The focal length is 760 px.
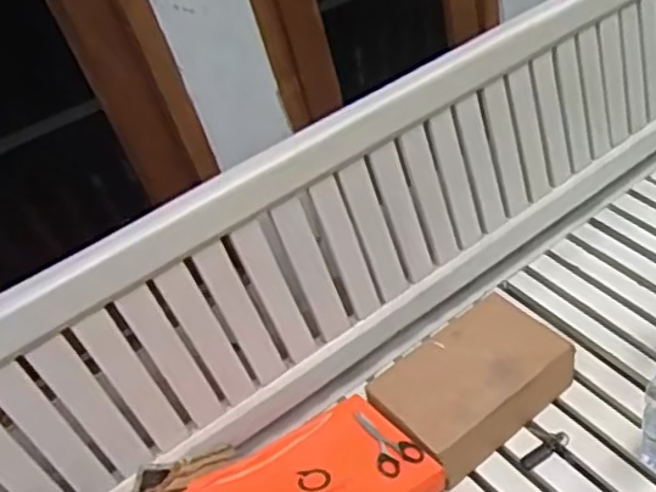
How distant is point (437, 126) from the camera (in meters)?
1.358

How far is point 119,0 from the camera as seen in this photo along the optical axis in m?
1.215

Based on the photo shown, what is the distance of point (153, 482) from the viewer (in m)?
1.211

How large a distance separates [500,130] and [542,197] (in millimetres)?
200

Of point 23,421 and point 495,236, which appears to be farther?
point 495,236

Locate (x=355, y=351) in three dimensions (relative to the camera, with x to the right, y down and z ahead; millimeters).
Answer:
(55, 196, 1407)

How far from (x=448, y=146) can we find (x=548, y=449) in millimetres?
575

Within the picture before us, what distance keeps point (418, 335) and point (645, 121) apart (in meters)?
0.746

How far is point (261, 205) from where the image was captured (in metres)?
1.217

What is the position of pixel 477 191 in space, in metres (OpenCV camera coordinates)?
(0.293, -0.105, 1.464)

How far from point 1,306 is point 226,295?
12.27 inches

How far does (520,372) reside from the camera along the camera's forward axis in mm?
1236

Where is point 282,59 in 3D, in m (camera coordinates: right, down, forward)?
(-0.067, -0.320, 1.405)

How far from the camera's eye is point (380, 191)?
134.6cm

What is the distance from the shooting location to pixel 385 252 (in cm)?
140.3

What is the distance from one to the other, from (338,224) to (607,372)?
0.540 m

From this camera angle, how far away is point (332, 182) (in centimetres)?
128.3

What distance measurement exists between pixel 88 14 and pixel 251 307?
48.2cm

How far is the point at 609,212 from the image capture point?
1710 mm
